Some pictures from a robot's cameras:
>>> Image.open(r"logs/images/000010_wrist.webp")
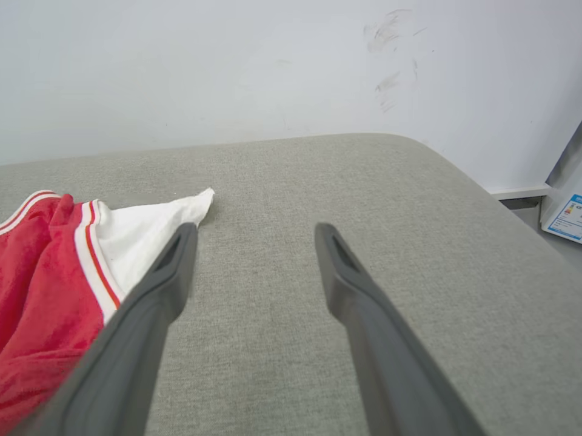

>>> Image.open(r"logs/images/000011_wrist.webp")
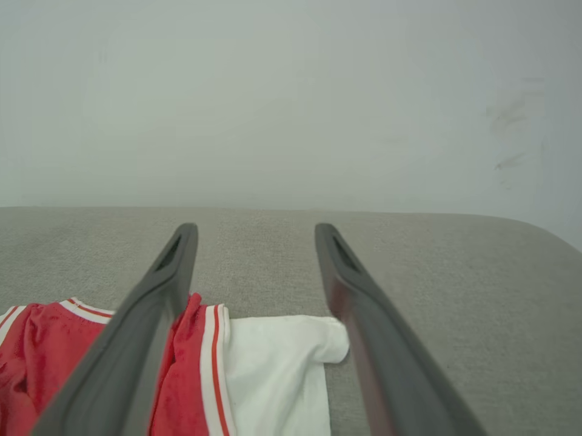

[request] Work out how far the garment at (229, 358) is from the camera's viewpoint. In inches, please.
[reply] ~8.9 inches
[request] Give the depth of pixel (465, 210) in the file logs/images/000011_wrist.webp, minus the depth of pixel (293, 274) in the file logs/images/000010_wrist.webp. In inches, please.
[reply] 15.5 inches
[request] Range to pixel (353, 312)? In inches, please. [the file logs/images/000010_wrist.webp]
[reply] ~3.2 inches
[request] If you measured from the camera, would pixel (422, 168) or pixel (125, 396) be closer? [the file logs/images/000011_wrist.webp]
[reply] pixel (125, 396)
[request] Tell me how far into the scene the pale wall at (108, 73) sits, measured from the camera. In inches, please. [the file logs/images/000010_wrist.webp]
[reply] ~18.7 inches
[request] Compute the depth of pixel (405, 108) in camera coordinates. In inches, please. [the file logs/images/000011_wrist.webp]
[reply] ~21.4 inches
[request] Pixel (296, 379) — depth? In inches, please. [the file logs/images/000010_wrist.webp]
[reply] ~7.0 inches
